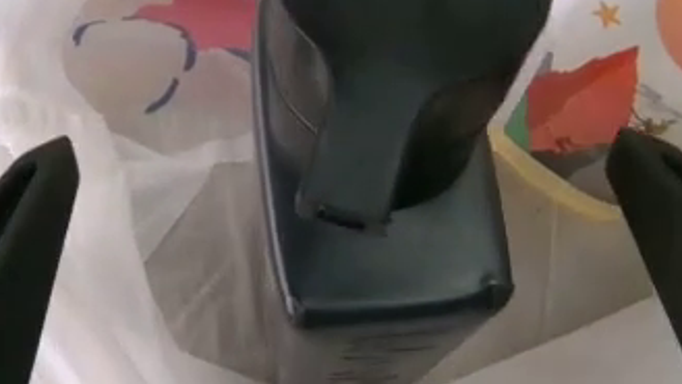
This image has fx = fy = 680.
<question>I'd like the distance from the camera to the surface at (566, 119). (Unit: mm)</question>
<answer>174 millimeters</answer>
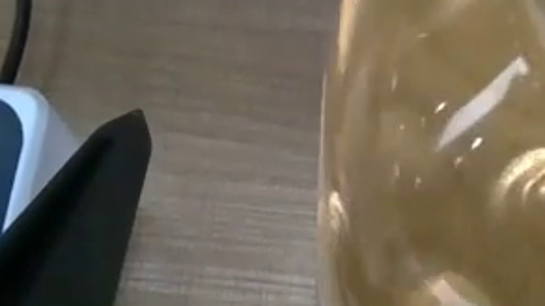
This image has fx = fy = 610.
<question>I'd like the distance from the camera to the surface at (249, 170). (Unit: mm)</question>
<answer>194 millimeters</answer>
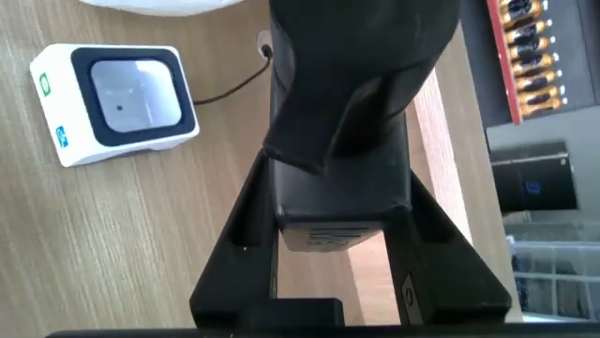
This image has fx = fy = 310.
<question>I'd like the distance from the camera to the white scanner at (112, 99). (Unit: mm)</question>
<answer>259 millimeters</answer>
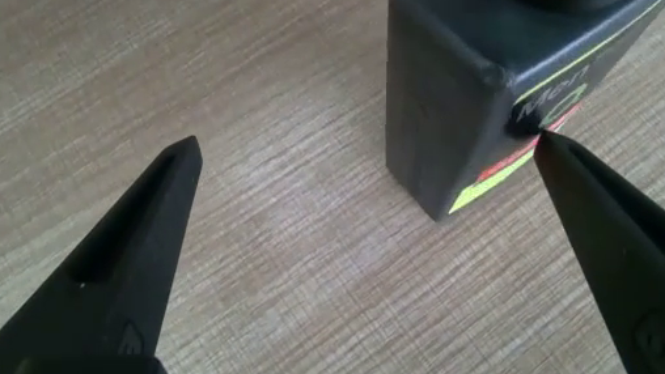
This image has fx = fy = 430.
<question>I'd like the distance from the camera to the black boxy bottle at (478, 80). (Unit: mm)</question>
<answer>83 millimeters</answer>
